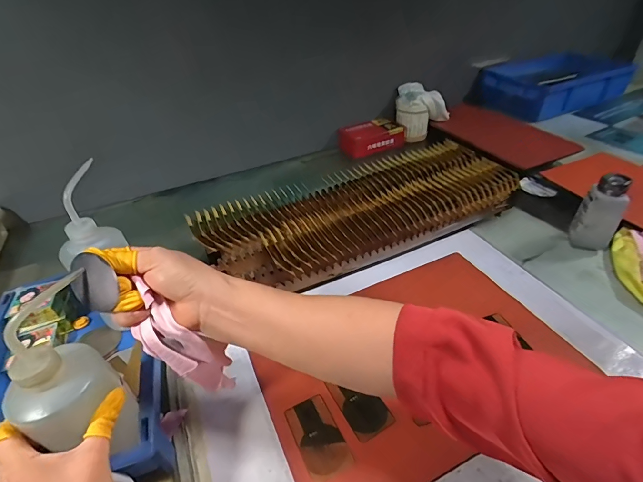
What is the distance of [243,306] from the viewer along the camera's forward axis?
0.949ft

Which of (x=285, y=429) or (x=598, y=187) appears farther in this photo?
(x=598, y=187)

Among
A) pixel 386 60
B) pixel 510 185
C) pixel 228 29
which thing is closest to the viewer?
pixel 510 185

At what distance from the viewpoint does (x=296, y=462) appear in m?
0.378

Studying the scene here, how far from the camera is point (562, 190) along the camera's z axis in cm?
72.4

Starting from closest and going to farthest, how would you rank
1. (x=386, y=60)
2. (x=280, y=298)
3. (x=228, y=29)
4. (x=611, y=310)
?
(x=280, y=298), (x=611, y=310), (x=386, y=60), (x=228, y=29)

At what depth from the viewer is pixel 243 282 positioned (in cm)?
30.2

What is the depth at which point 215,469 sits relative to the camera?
37.9 cm

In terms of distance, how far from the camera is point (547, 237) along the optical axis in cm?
65.8

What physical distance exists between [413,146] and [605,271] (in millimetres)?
619

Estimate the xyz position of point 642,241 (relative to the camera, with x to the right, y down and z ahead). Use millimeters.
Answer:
(534, 1, 581)

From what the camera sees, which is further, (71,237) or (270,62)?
(270,62)

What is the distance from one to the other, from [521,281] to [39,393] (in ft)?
2.056

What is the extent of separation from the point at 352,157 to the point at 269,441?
75.8cm

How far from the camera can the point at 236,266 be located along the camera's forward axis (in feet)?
1.808

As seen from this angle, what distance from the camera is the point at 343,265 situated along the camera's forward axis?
0.575 m

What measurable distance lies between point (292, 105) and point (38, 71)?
0.698 m

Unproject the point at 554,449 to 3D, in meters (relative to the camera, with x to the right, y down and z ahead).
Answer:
(0.132, 0.118, 0.198)

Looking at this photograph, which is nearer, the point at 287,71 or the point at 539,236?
the point at 539,236

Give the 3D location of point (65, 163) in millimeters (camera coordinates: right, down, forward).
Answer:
(-771, -234, 1051)

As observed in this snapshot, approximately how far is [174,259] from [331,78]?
915mm

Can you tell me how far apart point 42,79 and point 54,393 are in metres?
1.028

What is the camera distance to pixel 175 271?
0.931 ft
